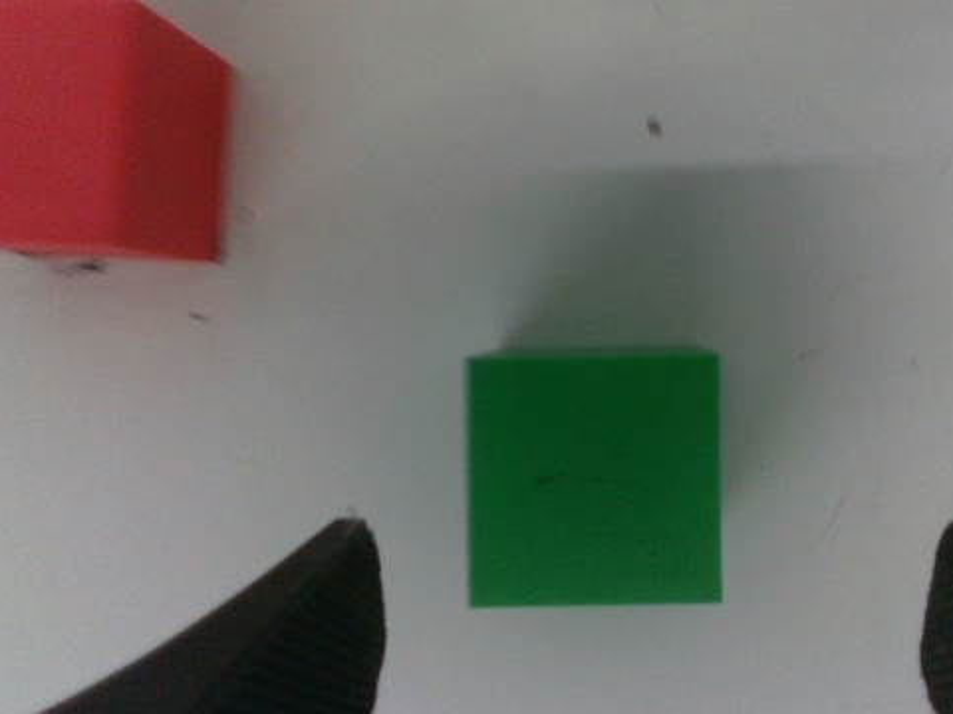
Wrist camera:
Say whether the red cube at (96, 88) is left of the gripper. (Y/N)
Y.
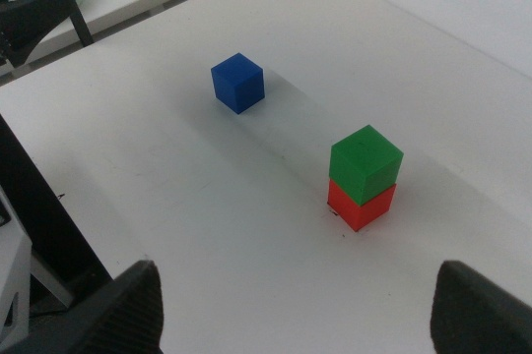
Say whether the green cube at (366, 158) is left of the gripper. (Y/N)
N.
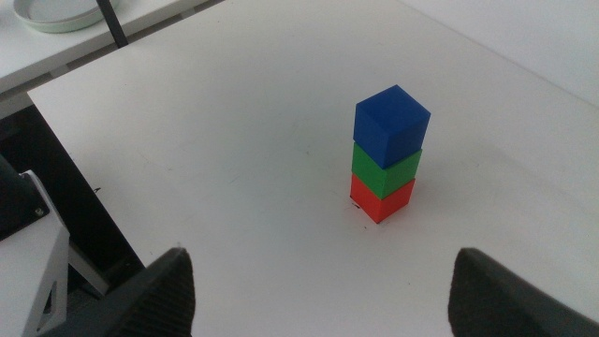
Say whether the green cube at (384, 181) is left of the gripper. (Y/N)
N.
